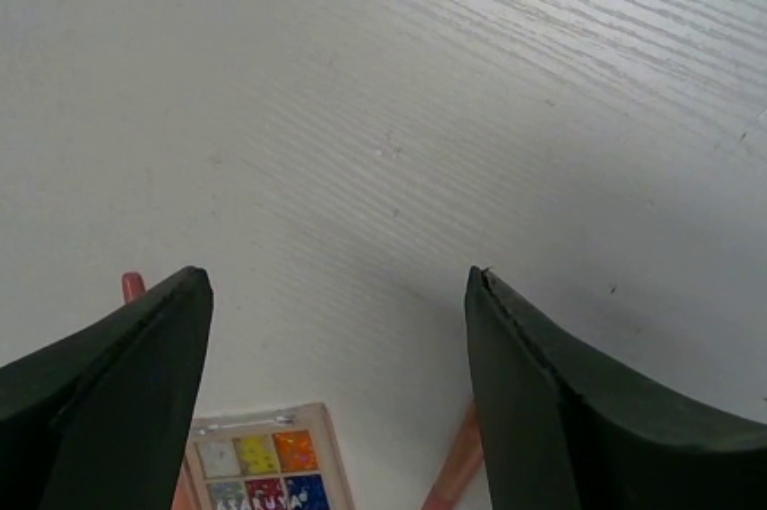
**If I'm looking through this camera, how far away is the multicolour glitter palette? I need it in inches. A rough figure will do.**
12

